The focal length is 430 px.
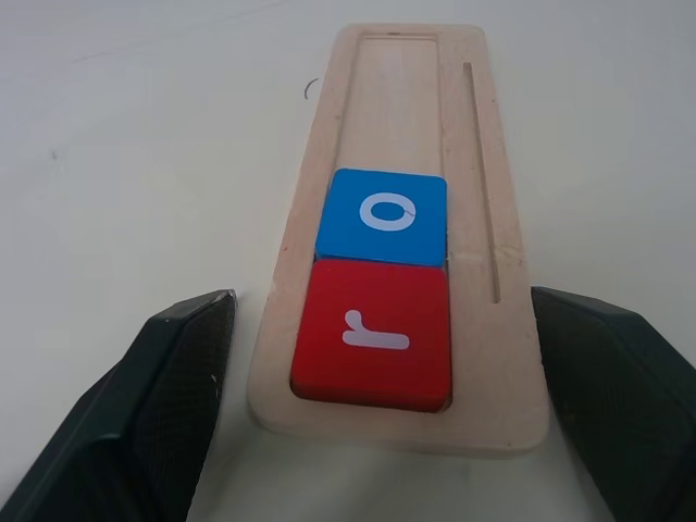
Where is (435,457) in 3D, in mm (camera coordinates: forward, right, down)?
(83, 17, 38)

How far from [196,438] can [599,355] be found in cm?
7.2

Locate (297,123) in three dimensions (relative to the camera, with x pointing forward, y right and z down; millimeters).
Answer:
(153, -18, -50)

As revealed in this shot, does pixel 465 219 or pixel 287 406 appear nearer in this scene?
pixel 287 406

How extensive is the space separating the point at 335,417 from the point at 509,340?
3.8 centimetres

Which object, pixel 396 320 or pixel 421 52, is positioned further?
pixel 421 52

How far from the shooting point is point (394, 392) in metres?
0.078

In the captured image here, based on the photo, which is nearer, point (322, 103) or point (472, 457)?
point (472, 457)

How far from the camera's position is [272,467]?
8.4 centimetres

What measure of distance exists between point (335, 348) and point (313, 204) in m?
0.044

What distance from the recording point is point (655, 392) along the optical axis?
0.202ft

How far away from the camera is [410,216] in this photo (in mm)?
102

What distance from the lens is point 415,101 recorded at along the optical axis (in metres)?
0.142

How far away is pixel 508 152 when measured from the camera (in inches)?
5.38

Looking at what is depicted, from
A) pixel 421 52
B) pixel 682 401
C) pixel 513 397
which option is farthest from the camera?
pixel 421 52

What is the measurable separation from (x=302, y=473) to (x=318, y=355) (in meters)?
0.024

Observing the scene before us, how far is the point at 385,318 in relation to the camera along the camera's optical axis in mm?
86

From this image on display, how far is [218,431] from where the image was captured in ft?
0.291

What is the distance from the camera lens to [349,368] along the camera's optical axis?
81 mm

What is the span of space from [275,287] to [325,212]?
2.2 cm

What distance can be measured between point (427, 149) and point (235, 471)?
0.098 metres

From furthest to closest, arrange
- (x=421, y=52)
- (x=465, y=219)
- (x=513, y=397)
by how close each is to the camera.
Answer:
(x=421, y=52) → (x=465, y=219) → (x=513, y=397)

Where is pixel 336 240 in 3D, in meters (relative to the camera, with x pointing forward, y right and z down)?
(0.098, -0.003, -0.005)
